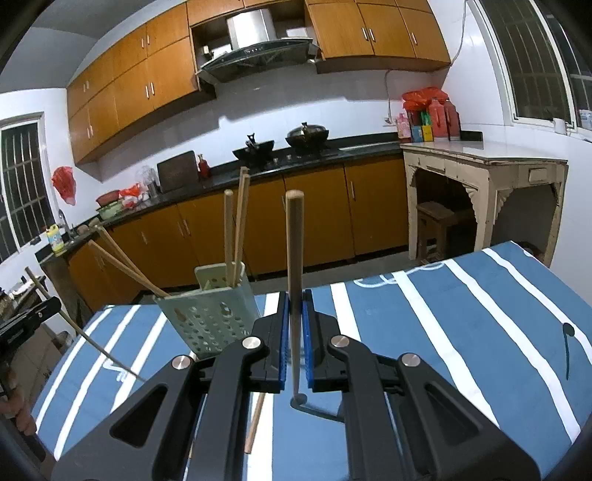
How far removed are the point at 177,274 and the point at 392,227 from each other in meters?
1.683

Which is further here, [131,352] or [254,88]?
[254,88]

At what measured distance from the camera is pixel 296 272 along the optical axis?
0.330 feet

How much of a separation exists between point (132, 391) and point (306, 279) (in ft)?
4.517

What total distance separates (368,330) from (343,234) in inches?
48.35

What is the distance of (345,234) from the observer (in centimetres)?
152.7

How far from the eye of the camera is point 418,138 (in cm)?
157.4

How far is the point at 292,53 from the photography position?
49.56 inches

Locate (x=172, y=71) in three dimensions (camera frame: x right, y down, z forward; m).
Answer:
(-0.932, -1.272, 1.184)

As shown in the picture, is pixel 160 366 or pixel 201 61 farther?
pixel 201 61

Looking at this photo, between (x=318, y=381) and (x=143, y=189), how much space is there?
7.880 ft

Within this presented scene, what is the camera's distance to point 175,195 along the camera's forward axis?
1495 mm

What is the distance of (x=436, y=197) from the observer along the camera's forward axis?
1.278 m

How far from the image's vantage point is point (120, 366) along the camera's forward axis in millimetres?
301

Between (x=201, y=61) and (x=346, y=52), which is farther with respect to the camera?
(x=201, y=61)

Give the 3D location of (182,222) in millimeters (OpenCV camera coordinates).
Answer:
(-795, -123, 1471)

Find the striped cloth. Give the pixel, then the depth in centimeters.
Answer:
(425, 333), 28.8 centimeters

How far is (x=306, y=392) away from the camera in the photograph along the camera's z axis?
25.0 cm
